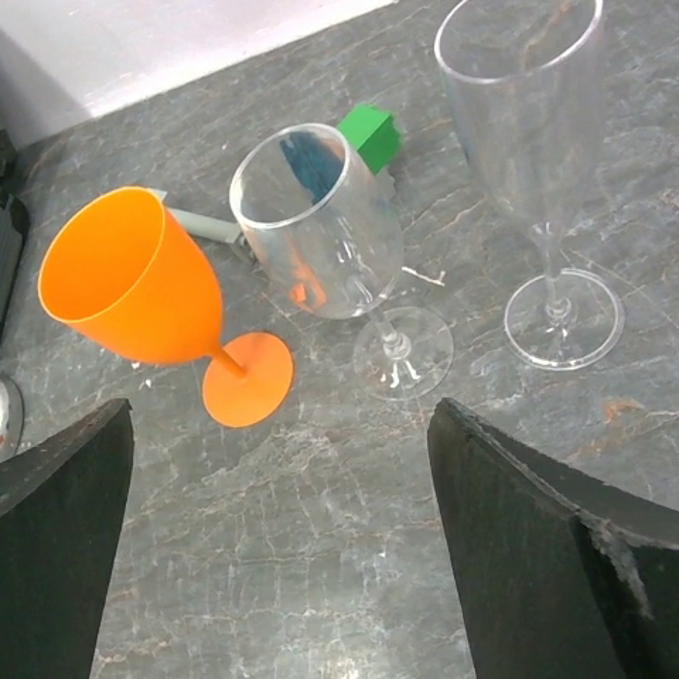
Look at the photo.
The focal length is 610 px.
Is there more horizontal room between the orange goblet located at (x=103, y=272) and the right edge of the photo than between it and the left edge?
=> yes
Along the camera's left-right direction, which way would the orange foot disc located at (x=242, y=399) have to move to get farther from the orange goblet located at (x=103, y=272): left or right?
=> right
